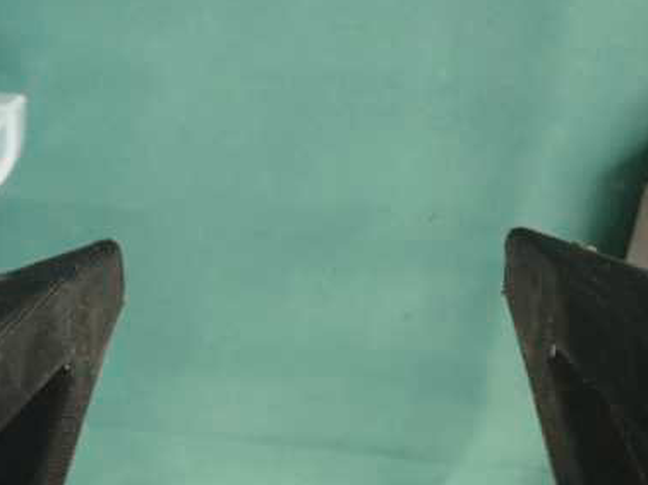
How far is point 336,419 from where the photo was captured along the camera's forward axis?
42.2 cm

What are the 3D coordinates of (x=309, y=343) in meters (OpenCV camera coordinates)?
(-0.005, 0.037, 0.410)

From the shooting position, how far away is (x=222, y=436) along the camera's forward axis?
0.42 m

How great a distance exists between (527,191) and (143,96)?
135mm

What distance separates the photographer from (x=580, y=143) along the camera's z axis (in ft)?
1.25

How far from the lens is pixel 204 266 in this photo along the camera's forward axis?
39.8cm

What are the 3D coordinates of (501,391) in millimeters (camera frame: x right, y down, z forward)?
(66, 56, 417)

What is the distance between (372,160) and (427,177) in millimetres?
20

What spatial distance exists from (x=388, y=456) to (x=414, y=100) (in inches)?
5.56

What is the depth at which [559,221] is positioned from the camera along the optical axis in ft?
1.28

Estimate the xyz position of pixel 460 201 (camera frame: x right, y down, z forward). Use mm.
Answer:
(47, -14, 388)

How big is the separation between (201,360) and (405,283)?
81 millimetres

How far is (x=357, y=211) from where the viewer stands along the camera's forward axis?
390 mm

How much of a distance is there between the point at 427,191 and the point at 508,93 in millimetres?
43

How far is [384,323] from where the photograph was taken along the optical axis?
1.334 ft

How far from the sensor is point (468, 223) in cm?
39.1

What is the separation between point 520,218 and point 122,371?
0.16 m

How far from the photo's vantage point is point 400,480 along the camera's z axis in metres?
0.43
